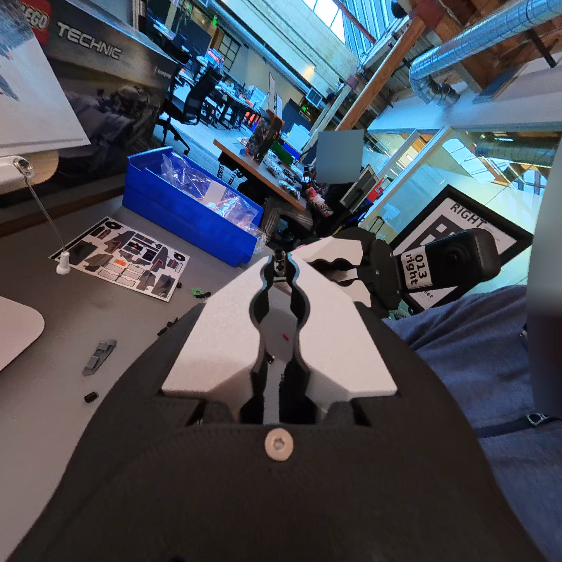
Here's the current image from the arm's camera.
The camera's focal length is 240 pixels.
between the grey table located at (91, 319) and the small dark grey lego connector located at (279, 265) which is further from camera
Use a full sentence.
Depth comparison of the grey table located at (91, 319) and the small dark grey lego connector located at (279, 265): the farther is the grey table.
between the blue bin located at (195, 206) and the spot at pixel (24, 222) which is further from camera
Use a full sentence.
Depth comparison of the blue bin located at (195, 206) and the spot at pixel (24, 222): the farther is the blue bin located at (195, 206).
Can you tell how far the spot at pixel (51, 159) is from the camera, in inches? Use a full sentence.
In camera coordinates, the spot at pixel (51, 159) has a depth of 8.4 inches.
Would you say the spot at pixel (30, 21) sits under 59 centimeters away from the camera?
Yes.
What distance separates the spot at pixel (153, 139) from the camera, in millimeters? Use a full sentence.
The z-distance from the camera to the spot at pixel (153, 139) is 2815 millimeters.
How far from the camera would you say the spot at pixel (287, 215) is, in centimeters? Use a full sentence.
Looking through the camera, the spot at pixel (287, 215) is about 213.1 centimeters away.
